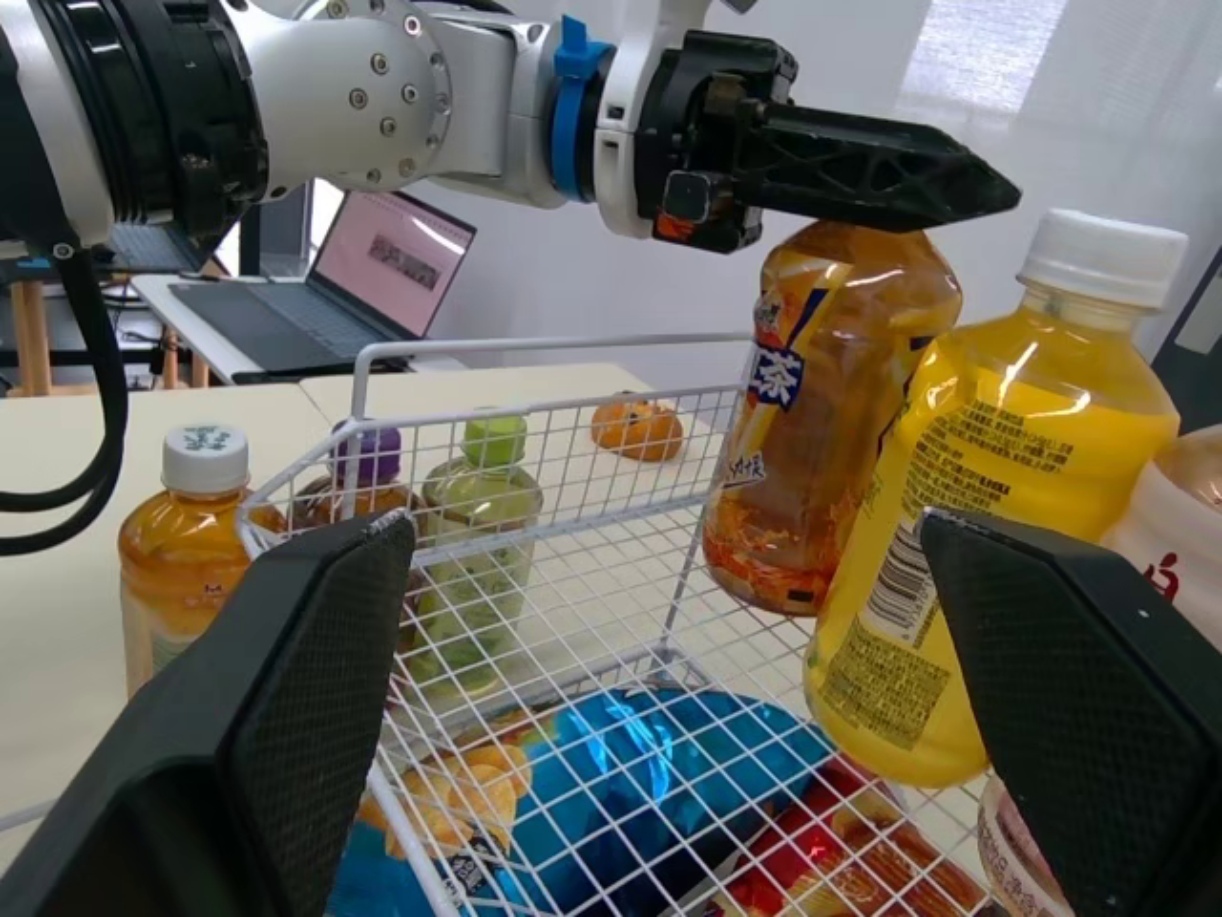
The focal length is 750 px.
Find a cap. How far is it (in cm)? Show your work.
Position in the image: (1093, 256)
Edges: (1034, 241), (1175, 273)
Size in the image = sqrt((1175 - 1034)**2 + (273 - 241)**2) = 145 px
Actual size ~ 3.0 cm
Distance from the camera = focal length * actual size / size in the image = 750 * 3.0 / 145 = 15.5 cm
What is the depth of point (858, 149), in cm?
20.0
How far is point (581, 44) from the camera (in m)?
0.24
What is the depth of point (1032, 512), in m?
0.17
